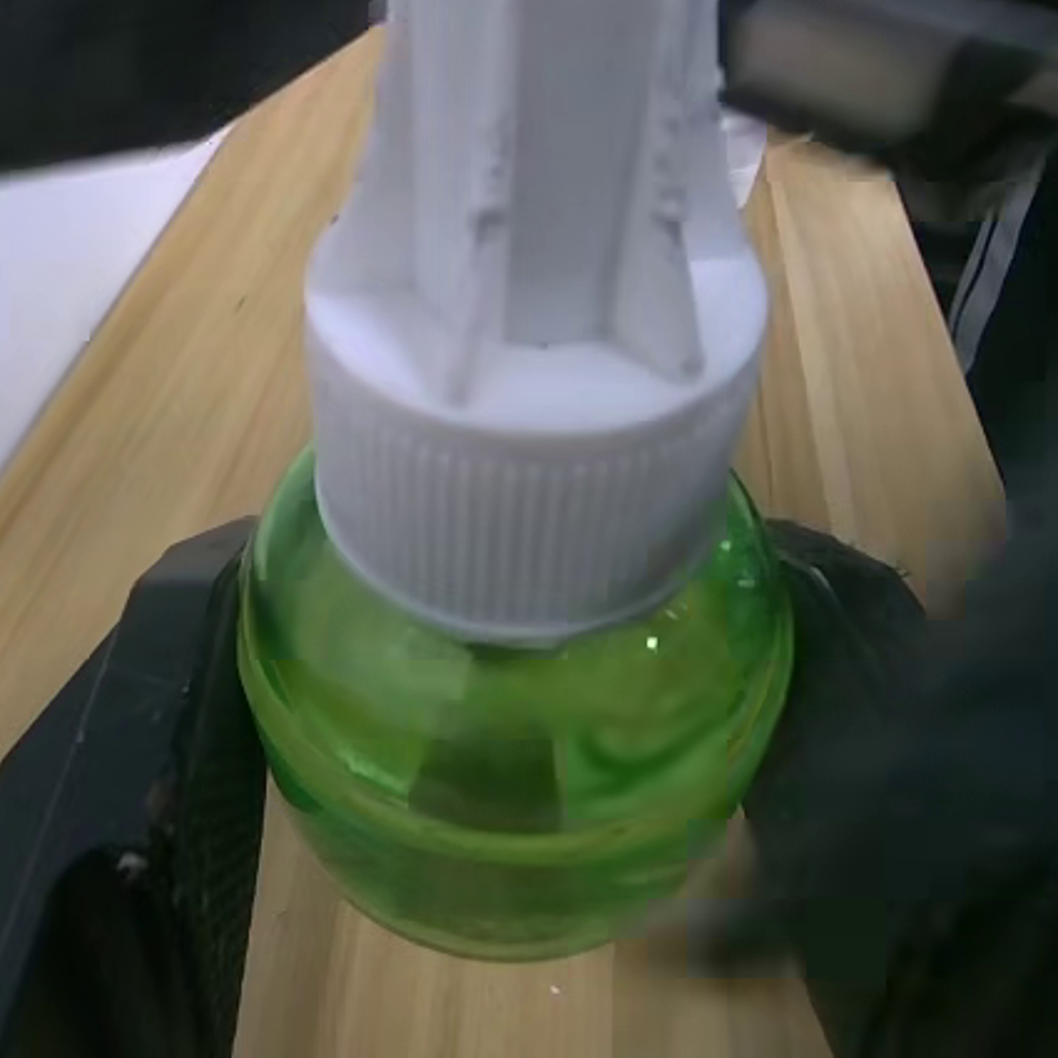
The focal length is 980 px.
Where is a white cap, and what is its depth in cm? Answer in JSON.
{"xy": [538, 292], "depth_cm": 5.3}
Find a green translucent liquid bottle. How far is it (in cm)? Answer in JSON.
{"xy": [504, 802], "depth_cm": 6.4}
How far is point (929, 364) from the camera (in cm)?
30.6
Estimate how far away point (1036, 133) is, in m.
0.07
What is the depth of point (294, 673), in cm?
6.8
